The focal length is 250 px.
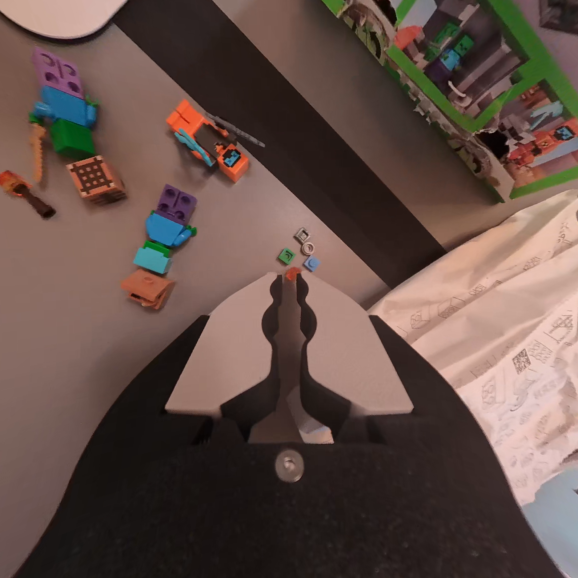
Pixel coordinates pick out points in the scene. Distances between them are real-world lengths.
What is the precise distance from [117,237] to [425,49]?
0.194 metres

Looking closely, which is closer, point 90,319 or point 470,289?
point 90,319

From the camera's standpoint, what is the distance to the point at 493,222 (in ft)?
0.597

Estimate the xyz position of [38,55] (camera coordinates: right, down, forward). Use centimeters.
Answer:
(-11.3, -10.5, 11.2)

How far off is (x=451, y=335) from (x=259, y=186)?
5.80 inches

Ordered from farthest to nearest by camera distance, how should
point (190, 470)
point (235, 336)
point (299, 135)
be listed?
1. point (299, 135)
2. point (235, 336)
3. point (190, 470)

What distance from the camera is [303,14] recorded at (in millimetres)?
148

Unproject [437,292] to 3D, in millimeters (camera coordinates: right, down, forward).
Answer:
(93, 2, 156)

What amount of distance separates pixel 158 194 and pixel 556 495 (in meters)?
0.412

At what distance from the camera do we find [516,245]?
0.527ft

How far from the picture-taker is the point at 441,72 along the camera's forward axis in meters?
0.132

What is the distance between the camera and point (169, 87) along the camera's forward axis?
137mm

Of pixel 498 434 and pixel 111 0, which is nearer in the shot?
pixel 111 0

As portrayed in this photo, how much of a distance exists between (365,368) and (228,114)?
0.153 m

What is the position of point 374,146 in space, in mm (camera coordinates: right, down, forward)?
(55, -92, 161)

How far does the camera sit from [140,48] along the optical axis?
0.133 m

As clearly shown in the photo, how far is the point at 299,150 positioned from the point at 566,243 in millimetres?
191

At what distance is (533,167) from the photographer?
5.87 inches

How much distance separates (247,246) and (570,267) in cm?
20.7

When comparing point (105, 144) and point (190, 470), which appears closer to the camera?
point (190, 470)

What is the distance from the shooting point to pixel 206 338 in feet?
0.278

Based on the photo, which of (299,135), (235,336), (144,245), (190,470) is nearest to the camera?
(190,470)

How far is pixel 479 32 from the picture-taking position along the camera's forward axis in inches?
4.64
